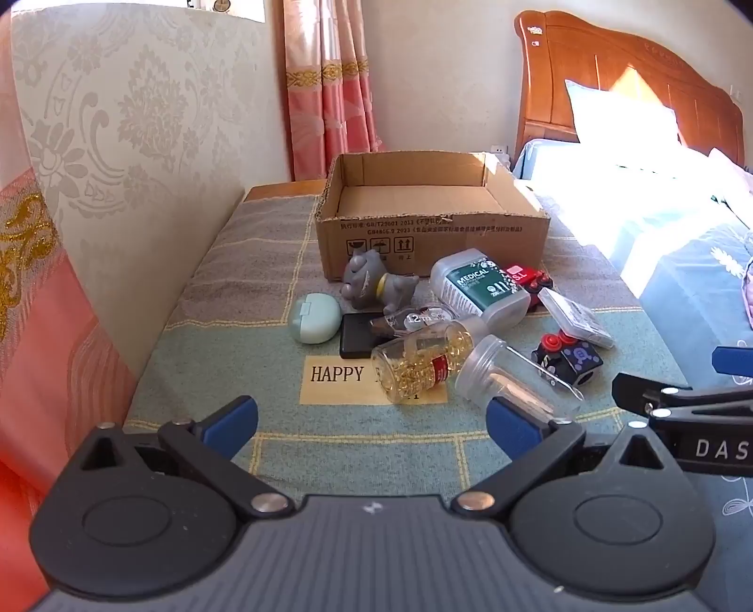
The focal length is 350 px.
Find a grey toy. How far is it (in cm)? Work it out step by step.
Location: (370, 285)
Endpoints: (345, 269), (409, 301)
Apparent size = √((409 - 345)² + (301 - 269)²) = 72 px
Real size ≈ 7.0 cm
Distance = focal length · real size / apparent size = 350 · 7.0 / 72 = 34.0 cm
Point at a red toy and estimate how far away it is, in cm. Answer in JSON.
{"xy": [532, 279], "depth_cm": 34.4}
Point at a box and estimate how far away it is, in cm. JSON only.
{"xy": [393, 217], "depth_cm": 33.8}
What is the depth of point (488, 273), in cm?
32.5
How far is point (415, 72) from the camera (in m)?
1.250
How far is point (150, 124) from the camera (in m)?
0.291
